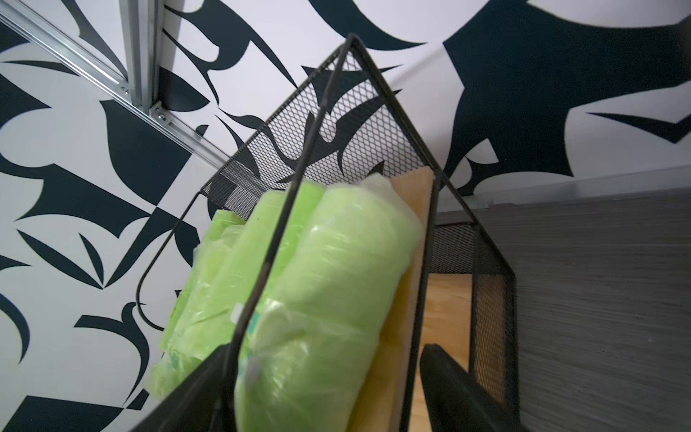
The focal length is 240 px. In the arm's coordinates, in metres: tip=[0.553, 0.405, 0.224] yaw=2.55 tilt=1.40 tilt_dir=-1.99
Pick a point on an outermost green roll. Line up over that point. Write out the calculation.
Outermost green roll: at (317, 280)
Spot straight below the gripper: (334, 356)
Error right in the picture ≈ 0.011 m, after correcting for the viewing angle (in raw pixels, the point is left of the landing spot)
Error up in the picture ≈ 0.018 m
Picture right, in the arm's axes = (cos(yaw), sin(yaw)) = (cos(2.55), sin(2.55)) = (-0.830, 0.558)
Picture up, in the arm's axes = (-sin(yaw), cos(yaw)) = (-0.558, -0.830)
Move = error right * picture right + error up * picture up = 0.011 * (-0.830, 0.558) + 0.018 * (-0.558, -0.830) = (-0.019, -0.009) m
Target = tip + move = (0.553, 0.405) + (-0.019, -0.009) = (0.534, 0.396) m
Length of the move = sqrt((-0.019)^2 + (-0.009)^2) = 0.021 m
Lined up to begin with (within 0.02 m)? 0.021 >= 0.02, so no
